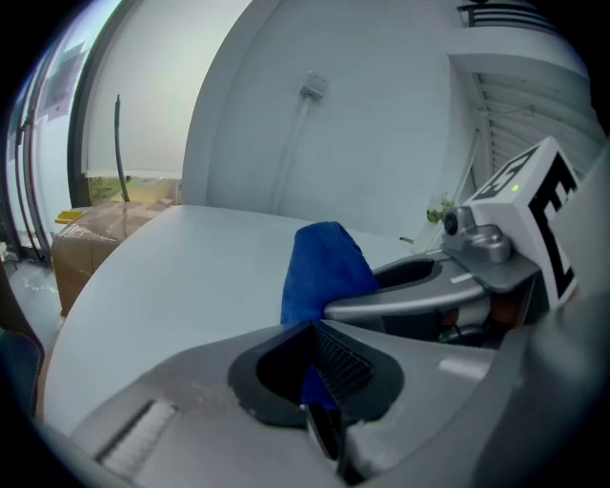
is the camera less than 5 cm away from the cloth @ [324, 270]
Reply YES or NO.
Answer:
NO
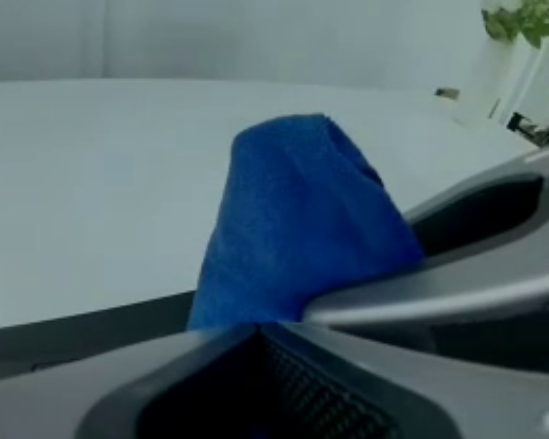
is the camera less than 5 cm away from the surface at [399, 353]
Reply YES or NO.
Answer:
NO
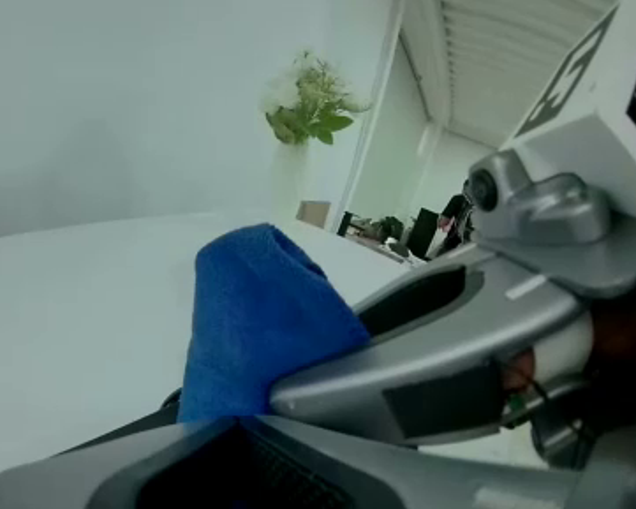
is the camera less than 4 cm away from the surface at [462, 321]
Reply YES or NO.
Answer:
NO
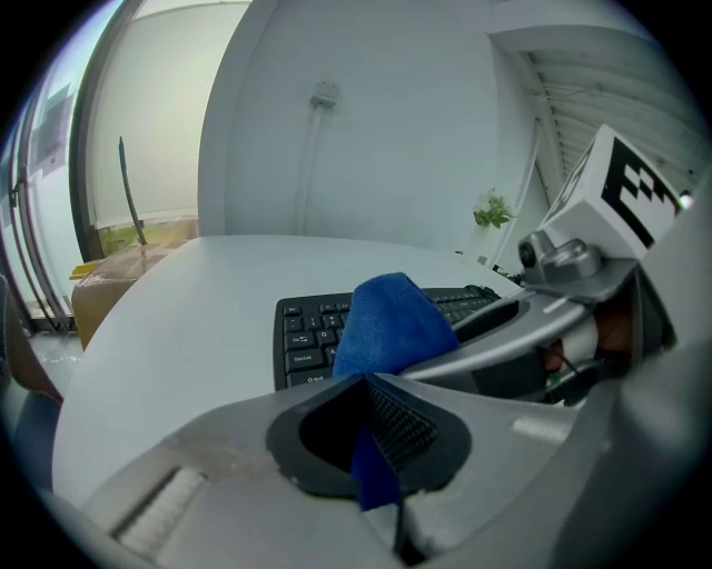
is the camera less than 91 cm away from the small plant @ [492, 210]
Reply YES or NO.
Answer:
YES
